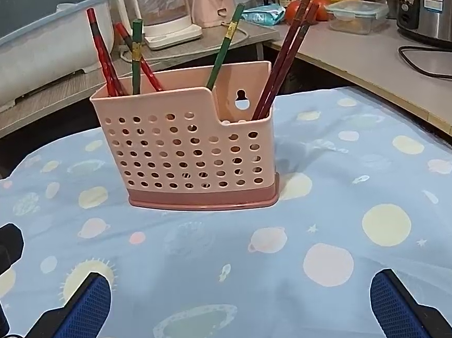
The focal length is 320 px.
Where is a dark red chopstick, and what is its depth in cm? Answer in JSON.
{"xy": [113, 84], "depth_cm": 33.8}
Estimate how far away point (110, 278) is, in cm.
30.5
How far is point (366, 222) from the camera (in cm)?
31.8
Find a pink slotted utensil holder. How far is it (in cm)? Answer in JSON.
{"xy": [188, 148], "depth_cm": 32.0}
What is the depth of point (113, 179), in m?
0.436
